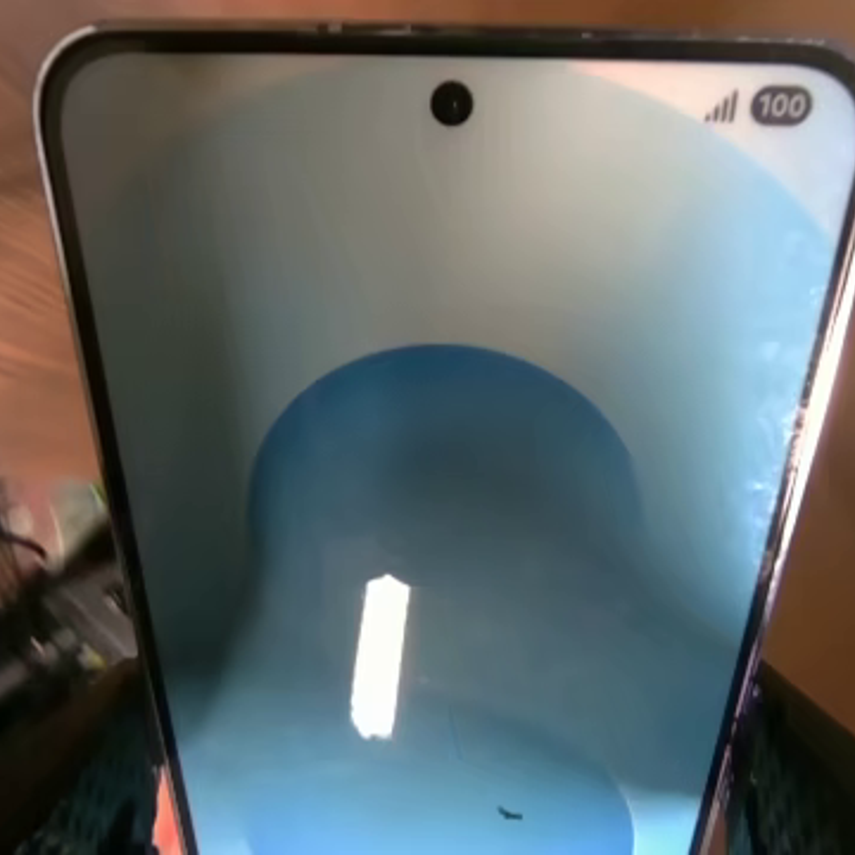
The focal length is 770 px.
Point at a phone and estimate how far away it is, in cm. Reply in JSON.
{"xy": [461, 252], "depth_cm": 7.1}
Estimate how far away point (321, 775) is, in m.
0.096
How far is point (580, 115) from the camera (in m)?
0.066
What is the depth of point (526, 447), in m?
0.079
